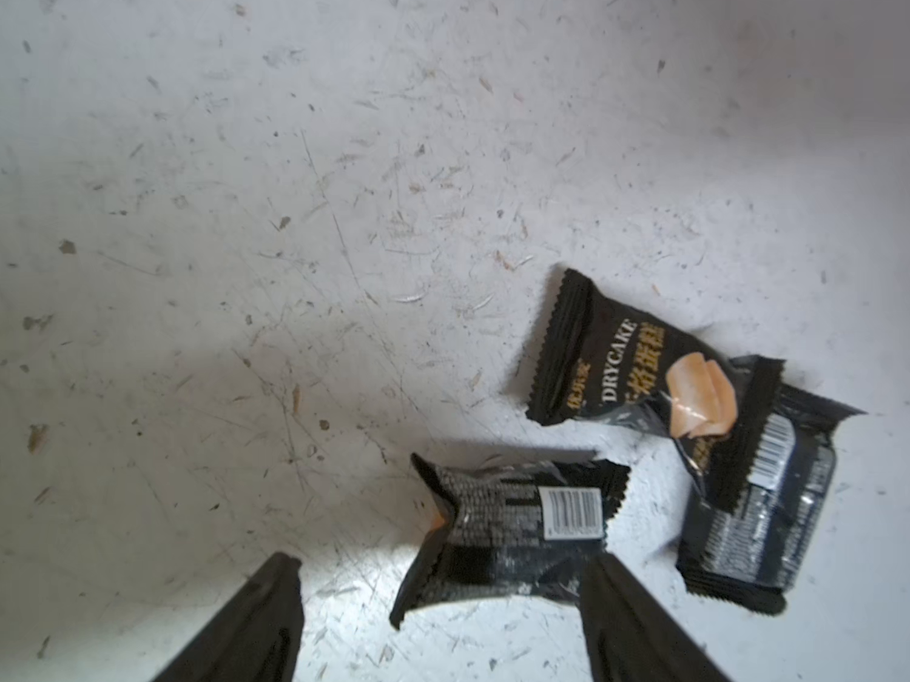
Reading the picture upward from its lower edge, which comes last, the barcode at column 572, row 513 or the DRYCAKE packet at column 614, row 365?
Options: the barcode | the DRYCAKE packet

the DRYCAKE packet

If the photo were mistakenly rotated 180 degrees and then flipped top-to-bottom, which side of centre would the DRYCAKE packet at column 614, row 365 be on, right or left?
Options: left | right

left

